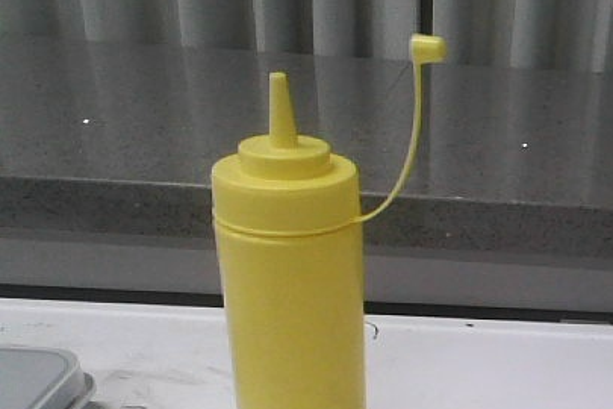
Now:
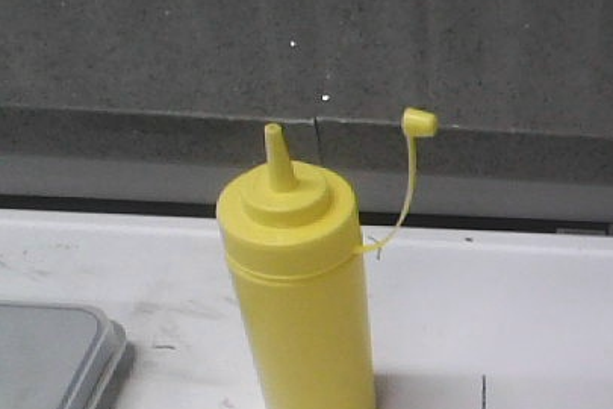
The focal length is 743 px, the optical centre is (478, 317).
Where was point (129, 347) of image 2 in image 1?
[95, 404]
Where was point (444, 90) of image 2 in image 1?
[446, 177]
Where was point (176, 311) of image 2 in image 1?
[153, 377]
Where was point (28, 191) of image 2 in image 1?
[17, 279]
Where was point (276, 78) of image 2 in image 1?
hidden
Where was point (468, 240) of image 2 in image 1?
[469, 325]
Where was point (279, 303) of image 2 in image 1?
[266, 270]
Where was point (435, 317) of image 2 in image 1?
[434, 385]
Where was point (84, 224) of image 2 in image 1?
[69, 309]
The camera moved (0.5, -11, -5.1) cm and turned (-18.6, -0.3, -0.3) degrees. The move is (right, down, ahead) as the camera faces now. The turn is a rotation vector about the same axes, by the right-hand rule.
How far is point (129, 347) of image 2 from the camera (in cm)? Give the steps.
In image 1: (95, 404)
Lens distortion: small
Without the rotation = (95, 404) rotated by (18.6, 0.3, 0.3) degrees = (94, 158)
Parallax in y = 158 - 347 = -189 px
Pixels from centre = 158 - 317 = -159 px
Depth = (focal length * move down - pixels from centre * move ahead) / parallax = (743 * (-11) - (-159) * (-5.1)) / (-189) = (-8173 - 810.9) / (-189) = -8983.9 / (-189) = 47.5 cm
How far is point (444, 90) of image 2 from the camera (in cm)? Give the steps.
In image 1: (446, 177)
Lens distortion: small
Without the rotation = (446, 177) rotated by (18.6, 0.3, 0.3) degrees = (448, -100)
Parallax in y = -100 - 90 = -190 px
Pixels from centre = -100 - 317 = -417 px
Depth = (focal length * move down - pixels from centre * move ahead) / parallax = (743 * (-11) - (-417) * (-5.1)) / (-190) = (-8173 - 2126.7) / (-190) = -10299.7 / (-190) = 54.2 cm
